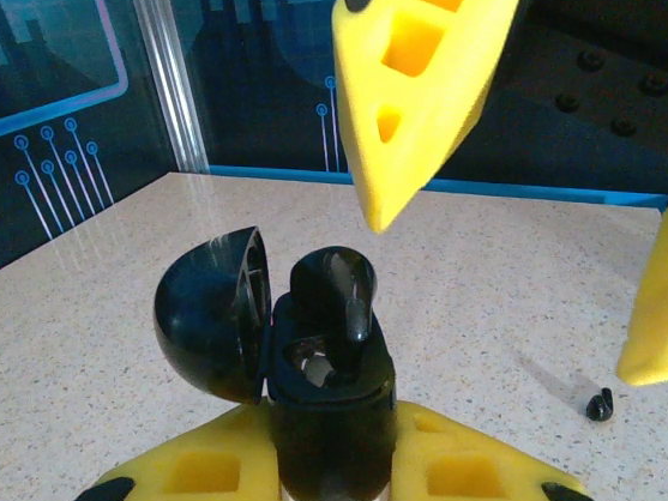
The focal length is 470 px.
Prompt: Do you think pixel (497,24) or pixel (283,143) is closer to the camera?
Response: pixel (497,24)

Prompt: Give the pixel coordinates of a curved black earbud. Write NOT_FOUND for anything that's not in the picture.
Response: (337,294)

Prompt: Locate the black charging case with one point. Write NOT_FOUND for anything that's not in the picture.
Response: (328,434)

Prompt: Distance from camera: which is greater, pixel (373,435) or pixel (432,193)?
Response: pixel (432,193)

